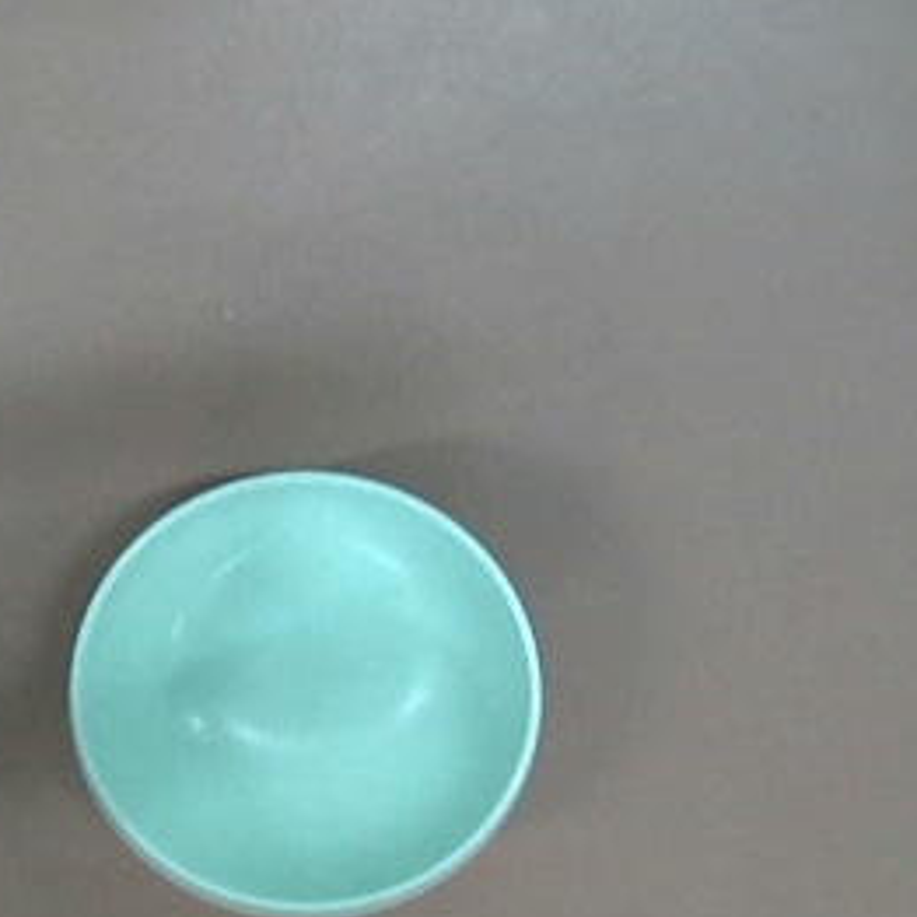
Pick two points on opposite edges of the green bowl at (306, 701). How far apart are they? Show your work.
Real span ~ 13.5 cm
Edge pixels: (71, 696), (540, 696)
Apparent span = 540 - 71 = 469 px
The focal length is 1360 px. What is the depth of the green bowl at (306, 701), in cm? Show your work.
Depth = focal length * real span / apparent span = 1360 * 13.5 / 469 = 39.1 cm
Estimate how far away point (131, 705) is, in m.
0.403
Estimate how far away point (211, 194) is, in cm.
39.3
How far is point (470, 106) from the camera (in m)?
0.388
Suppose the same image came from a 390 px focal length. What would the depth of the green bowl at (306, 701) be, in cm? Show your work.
Depth = focal length * real span / apparent span = 390 * 13.5 / 469 = 11.2 cm
